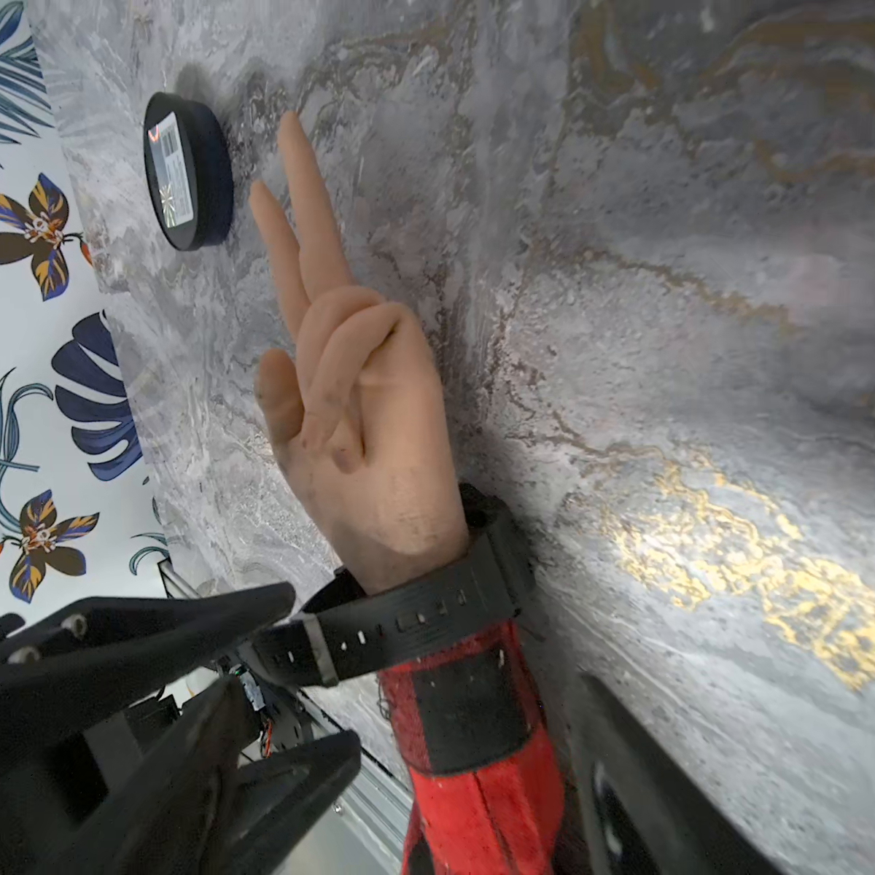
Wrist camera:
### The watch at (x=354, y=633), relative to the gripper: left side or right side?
left

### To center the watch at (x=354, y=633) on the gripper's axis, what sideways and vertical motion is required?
left: 19 mm / down: 42 mm

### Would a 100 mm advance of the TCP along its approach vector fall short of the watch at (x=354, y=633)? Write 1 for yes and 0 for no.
0

